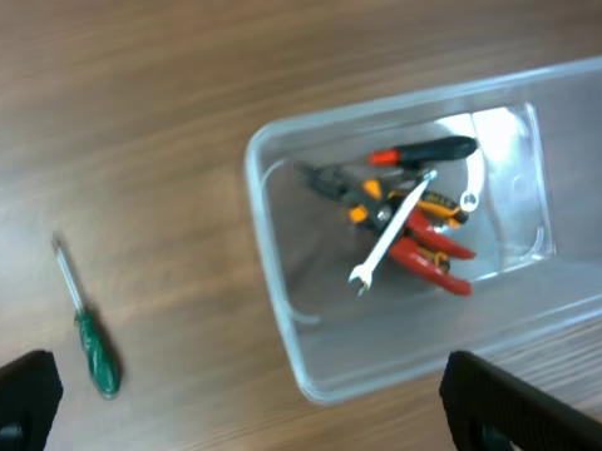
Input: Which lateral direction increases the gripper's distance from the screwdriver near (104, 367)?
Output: right
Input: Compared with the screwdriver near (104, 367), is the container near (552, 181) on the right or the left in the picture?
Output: right
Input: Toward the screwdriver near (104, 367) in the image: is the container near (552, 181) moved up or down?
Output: down
